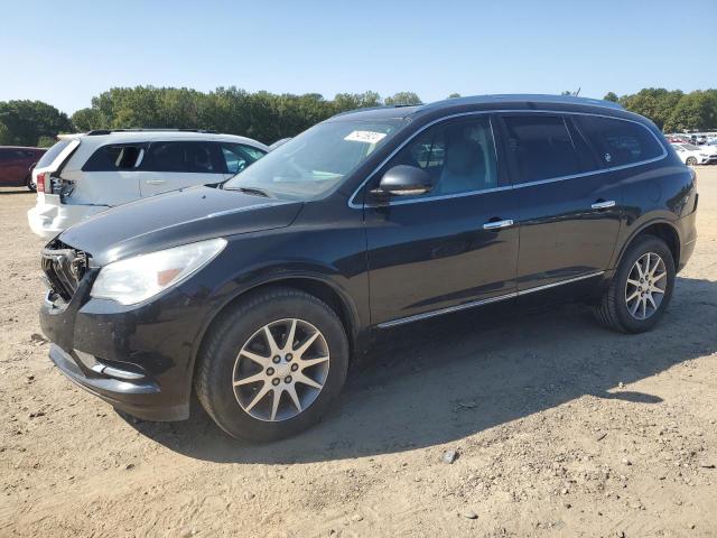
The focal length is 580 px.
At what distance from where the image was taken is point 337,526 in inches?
103

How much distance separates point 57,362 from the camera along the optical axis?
131 inches

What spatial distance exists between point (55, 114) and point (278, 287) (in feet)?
270

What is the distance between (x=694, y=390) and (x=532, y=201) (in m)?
1.68

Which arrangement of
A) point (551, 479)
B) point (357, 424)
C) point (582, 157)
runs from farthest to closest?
1. point (582, 157)
2. point (357, 424)
3. point (551, 479)

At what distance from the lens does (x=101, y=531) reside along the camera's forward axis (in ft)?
8.52

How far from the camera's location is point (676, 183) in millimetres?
4996

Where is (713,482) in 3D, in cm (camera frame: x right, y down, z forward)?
(178, 107, 292)

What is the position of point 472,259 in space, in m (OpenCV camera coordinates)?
(0.75, -0.06, 3.85)

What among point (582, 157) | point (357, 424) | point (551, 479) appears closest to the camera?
point (551, 479)

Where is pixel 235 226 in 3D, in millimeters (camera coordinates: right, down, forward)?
(-670, -229, 3184)

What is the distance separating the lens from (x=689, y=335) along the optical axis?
16.3ft

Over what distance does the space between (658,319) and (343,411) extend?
3.10 meters

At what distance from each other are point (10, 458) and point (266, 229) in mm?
1863

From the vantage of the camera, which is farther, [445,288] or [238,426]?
[445,288]

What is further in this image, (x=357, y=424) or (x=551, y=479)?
(x=357, y=424)

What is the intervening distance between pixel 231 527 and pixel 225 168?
6895 millimetres

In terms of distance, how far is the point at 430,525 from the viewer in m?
2.60

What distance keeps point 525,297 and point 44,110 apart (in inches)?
3258

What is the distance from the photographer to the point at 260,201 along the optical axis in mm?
3527

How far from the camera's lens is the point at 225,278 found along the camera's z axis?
2.99 m

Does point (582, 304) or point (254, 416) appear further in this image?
point (582, 304)

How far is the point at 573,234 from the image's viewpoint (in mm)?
4348
